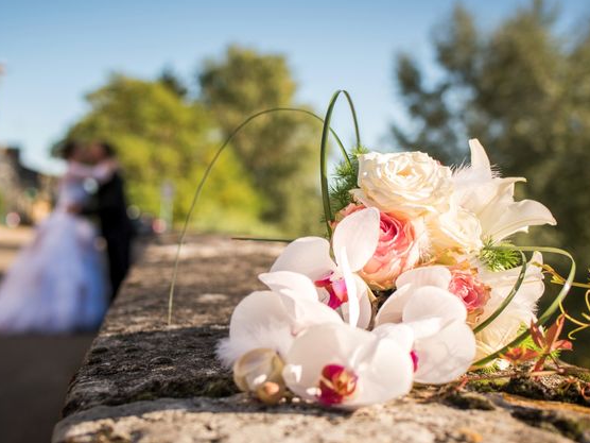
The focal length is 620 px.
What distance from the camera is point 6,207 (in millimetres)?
52068

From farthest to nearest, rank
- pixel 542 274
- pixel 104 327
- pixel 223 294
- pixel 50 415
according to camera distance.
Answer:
1. pixel 50 415
2. pixel 223 294
3. pixel 104 327
4. pixel 542 274

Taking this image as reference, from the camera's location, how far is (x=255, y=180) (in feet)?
155

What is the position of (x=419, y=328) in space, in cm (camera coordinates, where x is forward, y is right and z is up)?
(116, 23, -20)

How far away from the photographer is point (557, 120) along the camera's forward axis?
20.0 metres

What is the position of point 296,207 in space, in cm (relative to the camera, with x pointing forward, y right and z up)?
(4395, 11, 98)

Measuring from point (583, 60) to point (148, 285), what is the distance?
20.9m

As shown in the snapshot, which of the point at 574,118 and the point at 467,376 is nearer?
the point at 467,376

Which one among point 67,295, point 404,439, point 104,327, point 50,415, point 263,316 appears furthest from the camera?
point 67,295

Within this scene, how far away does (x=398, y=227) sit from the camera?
4.53 feet

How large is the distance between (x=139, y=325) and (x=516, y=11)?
23.4 metres

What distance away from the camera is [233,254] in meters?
4.53

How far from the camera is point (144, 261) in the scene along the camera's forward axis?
4377 millimetres

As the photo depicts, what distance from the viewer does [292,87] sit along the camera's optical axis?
49081mm

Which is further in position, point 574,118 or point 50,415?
point 574,118

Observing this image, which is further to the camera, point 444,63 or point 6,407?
point 444,63

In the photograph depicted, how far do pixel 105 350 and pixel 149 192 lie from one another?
121ft

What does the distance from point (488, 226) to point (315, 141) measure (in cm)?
4801

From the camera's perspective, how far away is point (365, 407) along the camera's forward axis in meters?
1.11

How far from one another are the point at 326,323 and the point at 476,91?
985 inches

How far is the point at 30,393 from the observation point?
5.03 metres

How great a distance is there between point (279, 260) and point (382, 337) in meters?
0.33

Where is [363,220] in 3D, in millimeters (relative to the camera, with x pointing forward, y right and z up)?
(1308, 143, 2)
